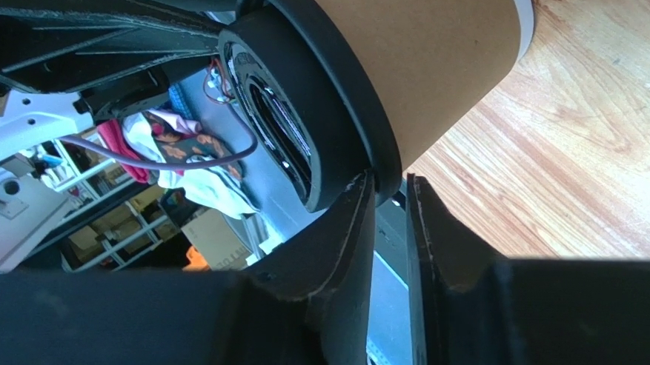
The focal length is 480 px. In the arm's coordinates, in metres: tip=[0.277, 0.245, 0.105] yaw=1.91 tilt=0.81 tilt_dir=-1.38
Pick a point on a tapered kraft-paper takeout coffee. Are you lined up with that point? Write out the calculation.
Tapered kraft-paper takeout coffee: pixel (424, 29)
Spot straight below the gripper: (555, 57)
Offset right in the picture: about -0.025 m
Offset up in the picture: about 0.026 m
Picture right, in the arm's axes = (cos(yaw), sin(yaw)) = (cos(1.91), sin(1.91)) = (-0.333, 0.943)
Picture up, in the arm's axes = (-sin(yaw), cos(yaw)) = (-0.943, -0.333)
Move = offset right * picture right + offset up * picture up = -0.025 * (-0.333, 0.943) + 0.026 * (-0.943, -0.333) = (-0.016, -0.032) m
Target = tip + move = (0.277, 0.245) + (-0.016, -0.032) = (0.261, 0.213) m
Length of the move = sqrt((-0.016)^2 + (-0.032)^2) = 0.036 m
Lined up (within 0.02 m)? 0.036 >= 0.02, so no
